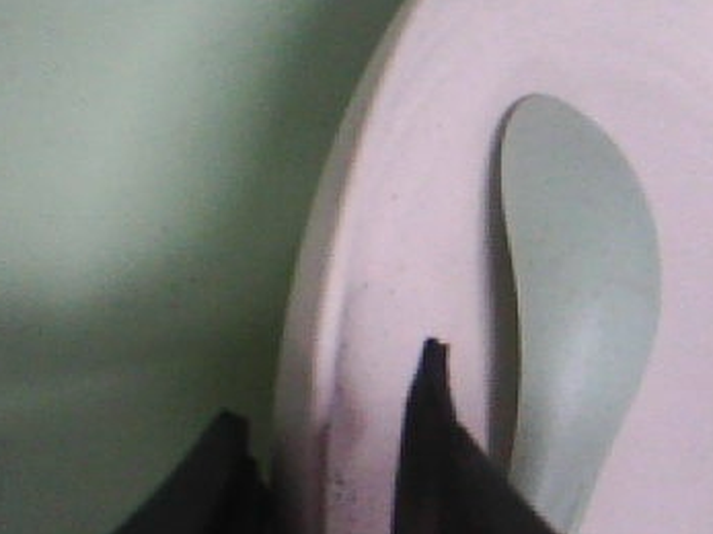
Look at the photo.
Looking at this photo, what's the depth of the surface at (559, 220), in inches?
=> ~7.0 inches
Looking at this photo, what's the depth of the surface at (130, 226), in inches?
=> ~5.9 inches
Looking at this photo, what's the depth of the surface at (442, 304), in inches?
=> ~6.8 inches
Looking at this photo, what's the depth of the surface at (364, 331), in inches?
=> ~6.3 inches
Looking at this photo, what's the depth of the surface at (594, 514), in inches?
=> ~7.8 inches
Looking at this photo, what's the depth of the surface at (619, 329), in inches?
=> ~7.1 inches
